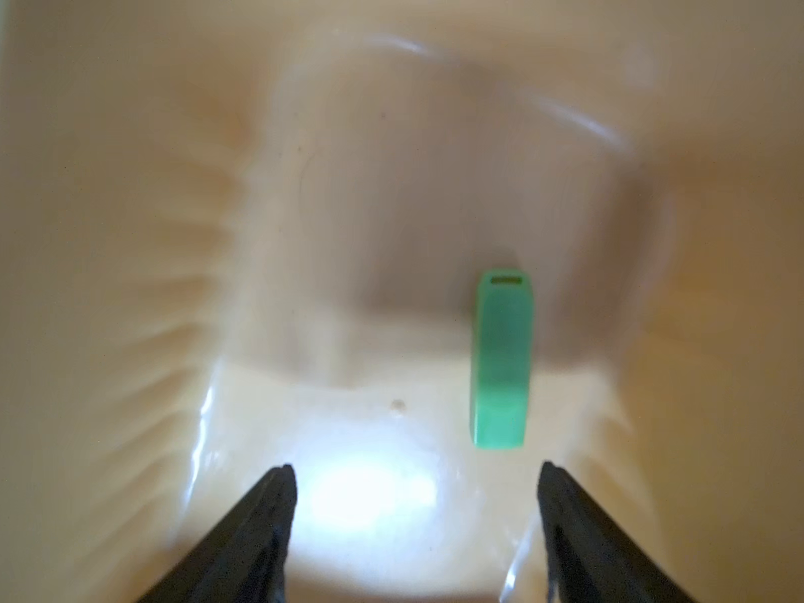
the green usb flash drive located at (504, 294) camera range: 11.1 centimetres
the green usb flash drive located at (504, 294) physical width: 1.9 centimetres
